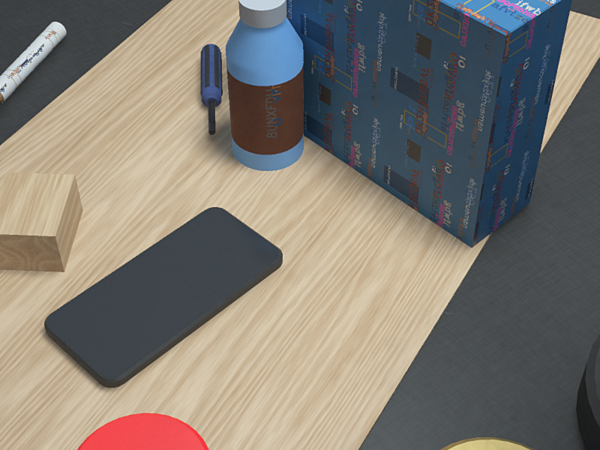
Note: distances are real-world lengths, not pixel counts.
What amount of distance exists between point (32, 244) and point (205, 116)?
0.595 feet

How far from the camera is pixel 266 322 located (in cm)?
61.4

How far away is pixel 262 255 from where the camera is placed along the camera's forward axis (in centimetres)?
64.2

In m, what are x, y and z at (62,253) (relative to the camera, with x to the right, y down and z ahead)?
(-0.148, 0.018, 0.638)

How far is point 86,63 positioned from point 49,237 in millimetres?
226

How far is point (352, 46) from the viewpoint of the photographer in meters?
0.641

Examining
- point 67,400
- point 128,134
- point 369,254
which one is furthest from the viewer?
point 128,134

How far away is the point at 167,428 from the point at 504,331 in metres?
0.271

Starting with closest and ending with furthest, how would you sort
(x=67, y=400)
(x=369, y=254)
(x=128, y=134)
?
1. (x=67, y=400)
2. (x=369, y=254)
3. (x=128, y=134)

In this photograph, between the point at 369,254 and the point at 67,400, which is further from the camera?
the point at 369,254

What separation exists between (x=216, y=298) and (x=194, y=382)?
57 millimetres

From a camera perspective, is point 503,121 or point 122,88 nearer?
point 503,121

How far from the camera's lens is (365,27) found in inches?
24.50

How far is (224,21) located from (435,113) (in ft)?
0.934

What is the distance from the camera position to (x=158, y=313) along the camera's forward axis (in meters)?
0.609

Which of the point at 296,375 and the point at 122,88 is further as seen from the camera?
the point at 122,88

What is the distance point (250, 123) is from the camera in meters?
0.682

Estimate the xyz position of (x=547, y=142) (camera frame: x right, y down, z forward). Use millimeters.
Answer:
(177, -59, 732)

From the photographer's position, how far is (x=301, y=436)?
0.557 m

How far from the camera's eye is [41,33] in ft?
2.656

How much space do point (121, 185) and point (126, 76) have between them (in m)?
0.124

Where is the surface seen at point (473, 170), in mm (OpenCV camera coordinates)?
(104, -33, 615)

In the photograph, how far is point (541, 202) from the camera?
27.12 inches
